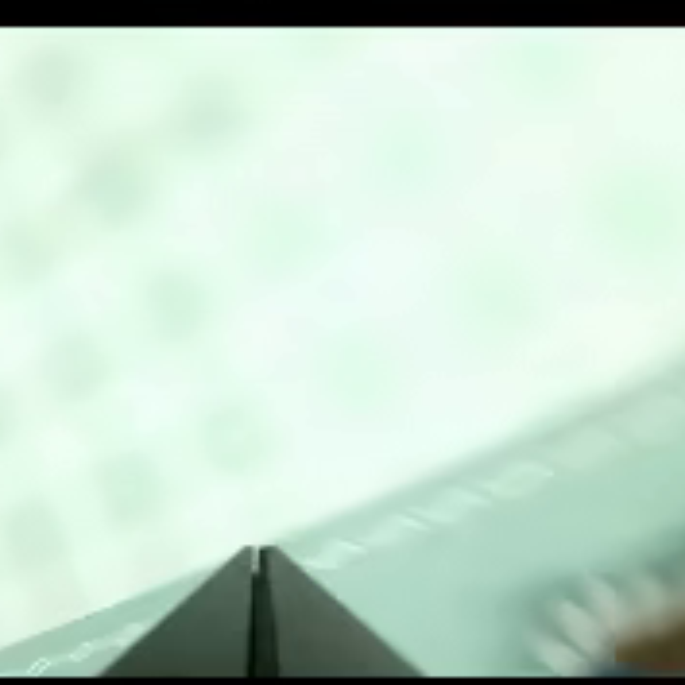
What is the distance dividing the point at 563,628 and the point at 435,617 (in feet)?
0.204

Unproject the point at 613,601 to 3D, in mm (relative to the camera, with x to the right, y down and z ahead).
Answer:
(129, 124, 433)

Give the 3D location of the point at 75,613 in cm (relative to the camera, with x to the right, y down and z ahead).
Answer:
(-16.4, 16.7, 52.5)

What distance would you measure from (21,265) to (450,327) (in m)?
0.270

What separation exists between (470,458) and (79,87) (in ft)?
1.043

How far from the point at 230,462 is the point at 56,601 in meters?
0.149

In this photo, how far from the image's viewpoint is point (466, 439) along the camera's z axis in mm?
460

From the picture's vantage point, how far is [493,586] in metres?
0.451

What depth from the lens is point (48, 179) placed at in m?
0.541

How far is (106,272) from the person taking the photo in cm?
52.5

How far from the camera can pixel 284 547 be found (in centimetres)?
48.8

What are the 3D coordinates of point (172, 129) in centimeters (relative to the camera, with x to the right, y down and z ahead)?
(-9.8, -12.3, 51.4)

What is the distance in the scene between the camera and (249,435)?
0.499 meters

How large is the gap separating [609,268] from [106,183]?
28.8cm

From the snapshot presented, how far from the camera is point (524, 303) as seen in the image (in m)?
0.456

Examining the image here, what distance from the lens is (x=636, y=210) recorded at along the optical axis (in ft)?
1.447

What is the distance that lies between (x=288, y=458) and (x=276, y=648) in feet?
1.108

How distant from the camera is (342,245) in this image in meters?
0.487
